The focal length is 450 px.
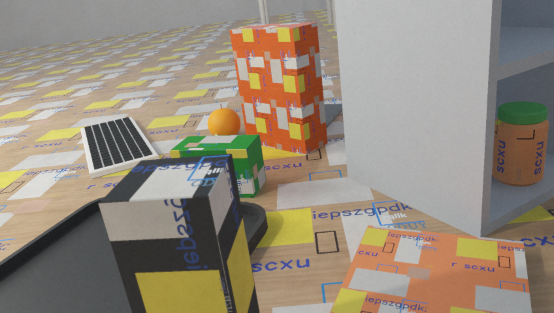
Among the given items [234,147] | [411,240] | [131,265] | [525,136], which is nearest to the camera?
[131,265]

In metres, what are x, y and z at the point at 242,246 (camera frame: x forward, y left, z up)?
(0.334, 0.026, -0.067)

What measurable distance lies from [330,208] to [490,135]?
234 millimetres

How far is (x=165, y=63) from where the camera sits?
208.3 centimetres

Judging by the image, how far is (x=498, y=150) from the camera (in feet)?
1.934

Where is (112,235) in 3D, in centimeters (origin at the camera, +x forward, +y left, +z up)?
(28.1, 10.3, -5.0)

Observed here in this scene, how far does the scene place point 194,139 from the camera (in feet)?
2.398

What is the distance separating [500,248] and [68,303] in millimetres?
472

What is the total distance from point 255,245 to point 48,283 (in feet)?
0.826

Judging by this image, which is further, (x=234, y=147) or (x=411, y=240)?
(x=234, y=147)

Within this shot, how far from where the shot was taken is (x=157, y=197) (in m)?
0.269

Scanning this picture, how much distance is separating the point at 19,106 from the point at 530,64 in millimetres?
1607

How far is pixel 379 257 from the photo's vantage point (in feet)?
1.598

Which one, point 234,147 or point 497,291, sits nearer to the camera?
point 497,291

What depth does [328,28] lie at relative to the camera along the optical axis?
2.553 m

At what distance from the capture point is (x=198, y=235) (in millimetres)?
274

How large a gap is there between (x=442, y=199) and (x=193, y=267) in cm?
37.0

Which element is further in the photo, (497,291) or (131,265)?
(497,291)

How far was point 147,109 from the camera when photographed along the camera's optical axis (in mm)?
1295

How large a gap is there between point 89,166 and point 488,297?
729 mm

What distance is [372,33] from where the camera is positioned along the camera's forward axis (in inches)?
22.45

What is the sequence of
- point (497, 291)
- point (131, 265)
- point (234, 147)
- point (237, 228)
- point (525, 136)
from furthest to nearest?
point (234, 147), point (525, 136), point (497, 291), point (237, 228), point (131, 265)

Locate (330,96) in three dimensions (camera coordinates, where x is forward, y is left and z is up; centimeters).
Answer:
(118.3, -14.2, 15.9)
